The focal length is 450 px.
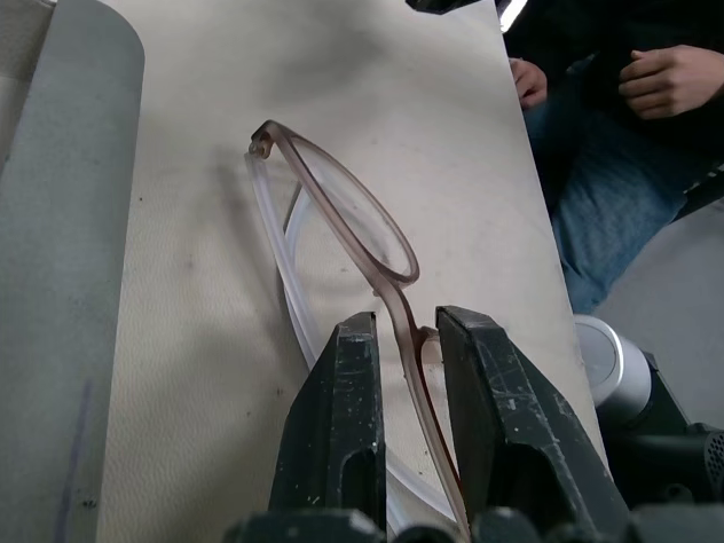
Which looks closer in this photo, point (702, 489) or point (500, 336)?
point (500, 336)

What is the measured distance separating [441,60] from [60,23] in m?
0.188

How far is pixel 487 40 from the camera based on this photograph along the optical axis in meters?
0.275

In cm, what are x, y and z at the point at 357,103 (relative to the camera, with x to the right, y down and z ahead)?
(-0.2, -7.2, 19.5)

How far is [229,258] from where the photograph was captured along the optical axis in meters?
0.130

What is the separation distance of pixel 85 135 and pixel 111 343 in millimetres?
48

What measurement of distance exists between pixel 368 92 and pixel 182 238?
11.7cm

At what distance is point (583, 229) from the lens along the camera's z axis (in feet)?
2.371

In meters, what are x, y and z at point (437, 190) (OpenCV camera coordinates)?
(0.031, -0.033, 0.186)

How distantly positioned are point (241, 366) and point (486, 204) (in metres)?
0.128

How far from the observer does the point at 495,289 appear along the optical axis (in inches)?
6.64

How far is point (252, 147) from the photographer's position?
0.150m

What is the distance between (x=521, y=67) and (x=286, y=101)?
732 millimetres

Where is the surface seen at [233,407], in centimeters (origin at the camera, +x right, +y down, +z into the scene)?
(-3.1, 3.3, 10.9)

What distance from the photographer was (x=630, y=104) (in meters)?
0.684

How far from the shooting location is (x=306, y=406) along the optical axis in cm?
7.0

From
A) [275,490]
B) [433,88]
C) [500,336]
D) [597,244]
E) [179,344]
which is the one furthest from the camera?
[597,244]

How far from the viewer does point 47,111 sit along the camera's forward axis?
97 millimetres

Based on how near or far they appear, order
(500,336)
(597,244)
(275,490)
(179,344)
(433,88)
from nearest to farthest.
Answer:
(275,490)
(500,336)
(179,344)
(433,88)
(597,244)

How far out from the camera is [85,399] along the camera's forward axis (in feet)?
0.259

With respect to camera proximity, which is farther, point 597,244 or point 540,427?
point 597,244

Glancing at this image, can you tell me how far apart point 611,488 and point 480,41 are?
0.902 feet

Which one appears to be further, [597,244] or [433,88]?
[597,244]
